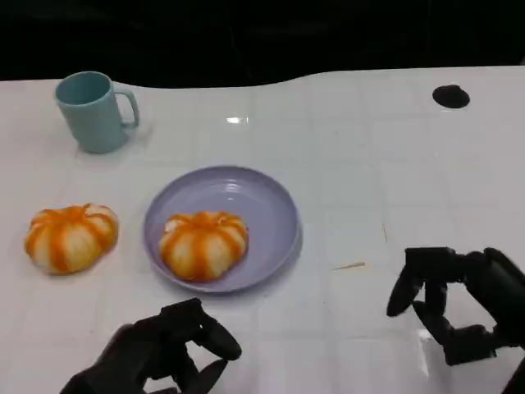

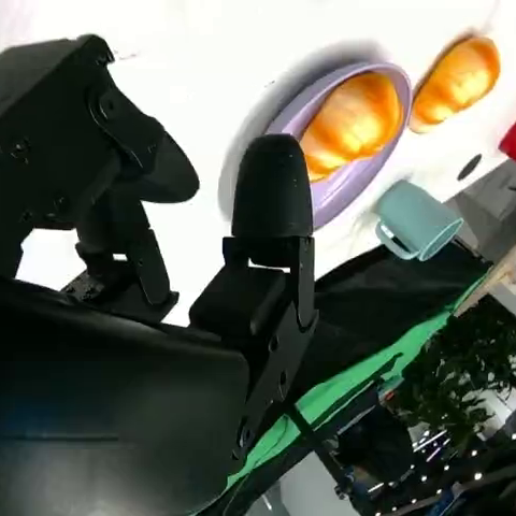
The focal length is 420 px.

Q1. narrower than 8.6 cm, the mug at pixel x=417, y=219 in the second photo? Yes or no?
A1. no

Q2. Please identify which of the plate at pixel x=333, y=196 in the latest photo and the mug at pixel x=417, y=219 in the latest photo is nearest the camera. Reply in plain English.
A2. Of the mug at pixel x=417, y=219 in the latest photo and the plate at pixel x=333, y=196 in the latest photo, the one nearer the lens is the plate.

